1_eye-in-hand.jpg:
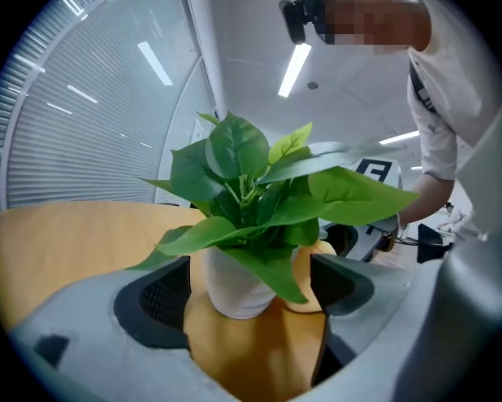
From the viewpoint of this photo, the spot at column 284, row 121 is 3.09 m away.
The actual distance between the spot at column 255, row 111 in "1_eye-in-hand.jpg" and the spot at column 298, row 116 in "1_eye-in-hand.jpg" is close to 1.22 m.
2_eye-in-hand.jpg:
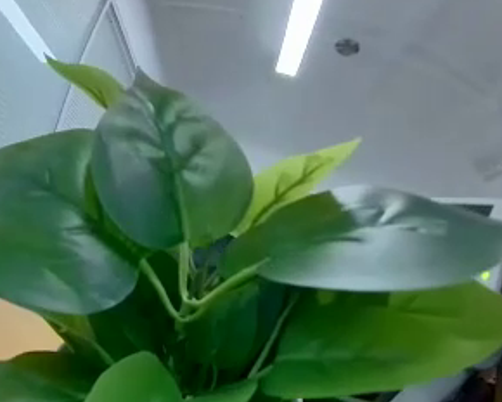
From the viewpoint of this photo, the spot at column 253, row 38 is 2.75 m away.
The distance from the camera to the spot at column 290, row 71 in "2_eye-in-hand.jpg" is 2.63 m.
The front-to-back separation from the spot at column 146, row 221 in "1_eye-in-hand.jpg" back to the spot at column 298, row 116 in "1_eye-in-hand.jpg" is 2.53 m.
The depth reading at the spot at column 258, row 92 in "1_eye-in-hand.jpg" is 2.40 m.
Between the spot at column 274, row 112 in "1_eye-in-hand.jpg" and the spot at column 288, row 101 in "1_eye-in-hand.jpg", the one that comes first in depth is the spot at column 288, row 101 in "1_eye-in-hand.jpg".
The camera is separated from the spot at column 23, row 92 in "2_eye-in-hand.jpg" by 0.83 m.
